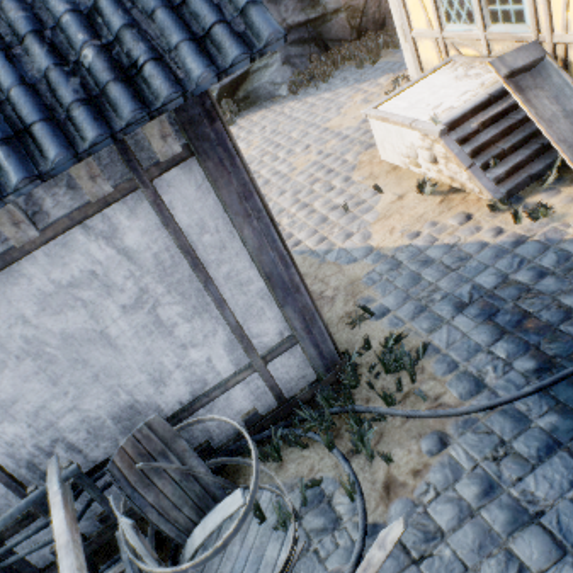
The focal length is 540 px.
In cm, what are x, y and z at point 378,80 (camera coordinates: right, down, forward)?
(175, -391, 1030)

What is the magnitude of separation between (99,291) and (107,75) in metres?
1.66

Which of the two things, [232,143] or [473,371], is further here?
[473,371]

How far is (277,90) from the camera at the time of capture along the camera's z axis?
39.5ft

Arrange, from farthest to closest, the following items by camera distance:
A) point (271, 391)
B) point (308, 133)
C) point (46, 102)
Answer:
point (308, 133) → point (271, 391) → point (46, 102)

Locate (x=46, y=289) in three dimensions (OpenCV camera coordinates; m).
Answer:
(-1.56, 0.02, 3.54)

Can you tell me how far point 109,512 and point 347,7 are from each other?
1119 centimetres

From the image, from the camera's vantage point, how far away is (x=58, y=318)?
3.65 meters

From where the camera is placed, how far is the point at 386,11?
12.0 meters

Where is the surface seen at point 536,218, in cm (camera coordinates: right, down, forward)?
(249, -68, 543)

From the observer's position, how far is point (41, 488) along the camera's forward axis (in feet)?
12.4

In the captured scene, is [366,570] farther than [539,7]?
No

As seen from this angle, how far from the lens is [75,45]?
8.15ft

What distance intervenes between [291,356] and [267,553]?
4.93 feet

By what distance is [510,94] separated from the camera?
635cm

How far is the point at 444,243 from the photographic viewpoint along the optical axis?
5.76 meters

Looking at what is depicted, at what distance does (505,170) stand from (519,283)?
5.36ft

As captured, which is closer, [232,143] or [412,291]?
[232,143]

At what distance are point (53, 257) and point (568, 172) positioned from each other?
5.20 metres

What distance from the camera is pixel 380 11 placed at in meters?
12.0

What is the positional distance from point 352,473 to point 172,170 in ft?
8.28

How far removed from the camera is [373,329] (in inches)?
205

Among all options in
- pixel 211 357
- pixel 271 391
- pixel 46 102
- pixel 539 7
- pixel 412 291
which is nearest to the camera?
pixel 46 102
